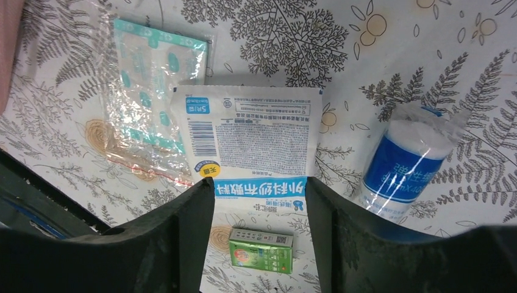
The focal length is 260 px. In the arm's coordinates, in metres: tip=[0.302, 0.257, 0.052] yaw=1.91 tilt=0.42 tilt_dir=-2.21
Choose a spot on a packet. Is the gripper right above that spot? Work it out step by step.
Packet: pixel (248, 129)
Going straight down, the gripper lands at: (272, 151)
Offset right in the picture ≈ -0.016 m
Offset up in the picture ≈ 0.014 m
Picture right, in the arm's axes = (cos(yaw), sin(yaw)) = (cos(1.91), sin(1.91)) = (-0.333, 0.943)
Picture up, in the arm's axes = (-sin(yaw), cos(yaw)) = (-0.943, -0.333)
Move = offset right × picture right + offset up × picture up = -0.016 × (-0.333, 0.943) + 0.014 × (-0.943, -0.333) = (-0.008, -0.020) m
New position = tip + move = (0.302, 0.257) + (-0.008, -0.020) = (0.294, 0.237) m
Length of the move = √((-0.008)² + (-0.020)²) = 0.022 m
Lined up (within 0.02 m)? 0.022 ≥ 0.02, so no
